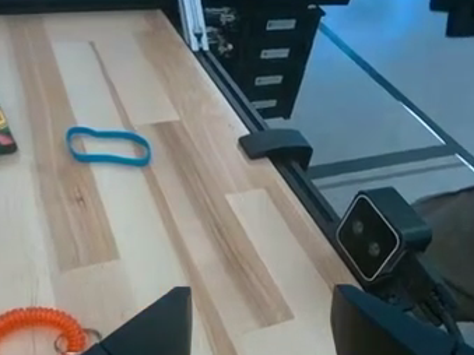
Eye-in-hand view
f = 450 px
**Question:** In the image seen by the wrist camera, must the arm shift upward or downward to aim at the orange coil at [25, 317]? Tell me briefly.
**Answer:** Down, toward the orange coil at [25, 317].

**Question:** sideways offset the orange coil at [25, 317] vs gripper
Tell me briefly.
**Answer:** Something like 4.7 inches left.

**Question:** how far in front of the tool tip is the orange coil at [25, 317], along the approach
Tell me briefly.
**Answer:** 4.6 inches ahead.

